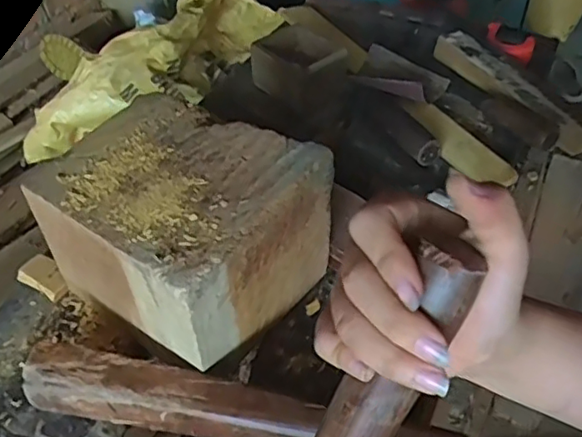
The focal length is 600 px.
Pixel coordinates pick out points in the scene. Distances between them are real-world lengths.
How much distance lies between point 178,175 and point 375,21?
542 mm

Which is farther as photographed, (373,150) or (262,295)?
(373,150)

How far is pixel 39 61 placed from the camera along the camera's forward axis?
4.797 ft

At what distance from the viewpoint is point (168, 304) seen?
0.418 m

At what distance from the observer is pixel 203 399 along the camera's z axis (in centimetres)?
43.7

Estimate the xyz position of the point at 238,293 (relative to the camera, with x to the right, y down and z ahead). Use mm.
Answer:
(-39, 56, 444)

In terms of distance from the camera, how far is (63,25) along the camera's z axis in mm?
1635

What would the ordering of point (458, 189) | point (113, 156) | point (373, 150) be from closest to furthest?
point (458, 189) → point (113, 156) → point (373, 150)

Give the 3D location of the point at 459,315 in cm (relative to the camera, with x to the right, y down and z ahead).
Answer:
(6.7, 3.9, 23.7)

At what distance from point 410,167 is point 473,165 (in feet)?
0.223

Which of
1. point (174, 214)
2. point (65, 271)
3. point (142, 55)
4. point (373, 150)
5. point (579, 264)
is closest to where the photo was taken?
point (174, 214)

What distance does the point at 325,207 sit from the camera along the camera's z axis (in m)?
0.500

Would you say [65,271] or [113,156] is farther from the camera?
[65,271]

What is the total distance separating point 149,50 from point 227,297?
100.1 centimetres

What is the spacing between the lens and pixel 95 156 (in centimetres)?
47.5

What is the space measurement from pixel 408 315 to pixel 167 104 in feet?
1.155

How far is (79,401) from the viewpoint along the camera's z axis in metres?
0.450

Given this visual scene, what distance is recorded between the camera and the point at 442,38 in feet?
2.649

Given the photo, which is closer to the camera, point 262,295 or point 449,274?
point 449,274

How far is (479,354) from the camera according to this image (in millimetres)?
267

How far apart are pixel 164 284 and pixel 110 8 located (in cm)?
151.4

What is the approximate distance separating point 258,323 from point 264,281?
0.160ft

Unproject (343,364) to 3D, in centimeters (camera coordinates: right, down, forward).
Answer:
(2.3, 6.2, 25.4)
